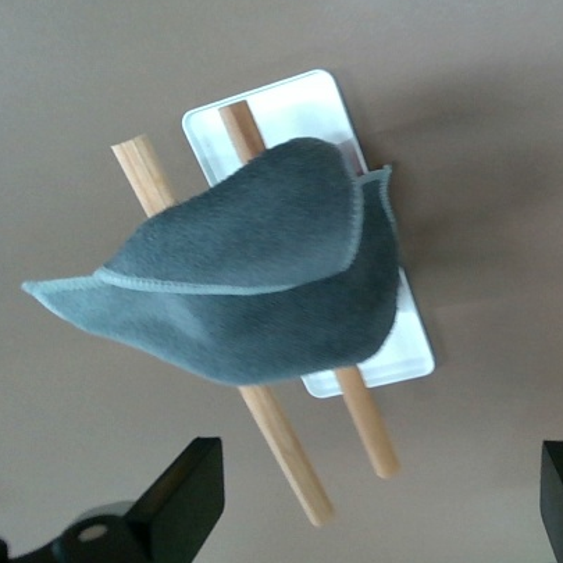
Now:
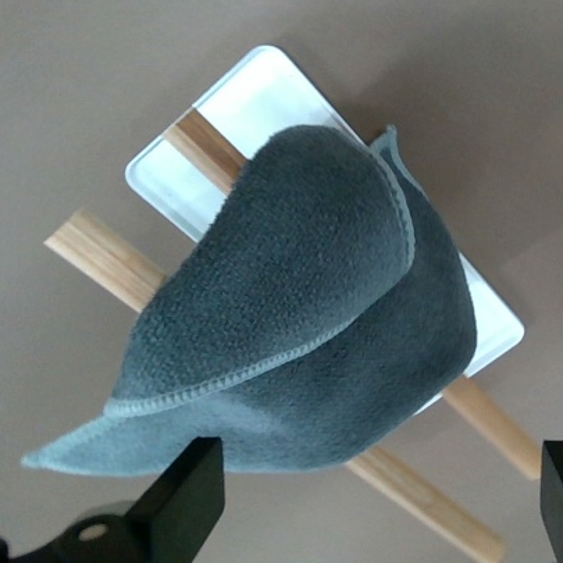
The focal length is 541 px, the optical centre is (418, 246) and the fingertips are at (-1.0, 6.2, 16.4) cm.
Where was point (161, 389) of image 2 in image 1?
[139, 274]
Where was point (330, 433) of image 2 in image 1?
[238, 359]
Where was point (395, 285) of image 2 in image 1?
[330, 277]
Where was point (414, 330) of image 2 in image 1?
[332, 316]
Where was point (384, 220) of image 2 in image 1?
[338, 228]
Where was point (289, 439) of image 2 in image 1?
[208, 350]
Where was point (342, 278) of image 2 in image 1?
[292, 254]
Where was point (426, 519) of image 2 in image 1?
[281, 461]
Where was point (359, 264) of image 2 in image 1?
[308, 250]
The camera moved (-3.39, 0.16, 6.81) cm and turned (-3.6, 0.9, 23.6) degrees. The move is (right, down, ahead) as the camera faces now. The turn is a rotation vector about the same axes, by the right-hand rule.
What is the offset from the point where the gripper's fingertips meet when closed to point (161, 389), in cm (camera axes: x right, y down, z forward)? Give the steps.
In image 1: (139, 274)
Lens distortion: small
Without the rotation = (139, 274) rotated by (3.6, -0.9, -23.6) degrees = (158, 352)
Parallax in y = 352 − 389 = -37 px
Pixels from centre = 352 − 246 = 106 px
Depth = (focal length × move down − pixels from centre × move ahead) / parallax = (541 × 0.16 − 106 × 6.81) / (-37) = (86.56 − 721.86) / (-37) = -635.3 / (-37) = 17.2 cm
Right of the camera = (x − centre x) × depth / focal length = (161 − 418) × 17.2 / 541 = -8.2 cm
Down from the camera = (y − centre y) × depth / focal length = (389 − 246) × 17.2 / 541 = 4.5 cm
Offset = (right, down, depth) − fingertips = (-8.2, 4.5, 17.2) − (-1.0, 6.2, 16.4) = (-7.2, -1.7, 0.8) cm
Would the fingertips close on that exact spot? no
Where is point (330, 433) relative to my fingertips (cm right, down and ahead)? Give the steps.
In image 1: (238, 359)
Lens distortion: small
Without the rotation = (238, 359) rotated by (3.6, -0.9, -23.6) degrees = (284, 389)
Parallax in x = 284 − 330 = -46 px
Pixels from centre = 284 − 418 = -134 px
Depth = (focal length × move right − pixels from centre × move ahead) / parallax = (541 × (-3.39) − (-134) × 6.81) / (-46) = (-1833.99 − (-912.54)) / (-46) = -921.45 / (-46) = 20.0 cm
Right of the camera = (x − centre x) × depth / focal length = (330 − 418) × 20.0 / 541 = -3.3 cm
Down from the camera = (y − centre y) × depth / focal length = (433 − 246) × 20.0 / 541 = 6.9 cm
Offset = (right, down, depth) − fingertips = (-3.3, 6.9, 20.0) − (-1.0, 6.2, 16.4) = (-2.3, 0.7, 3.6) cm
Would the fingertips close on that exact spot? no
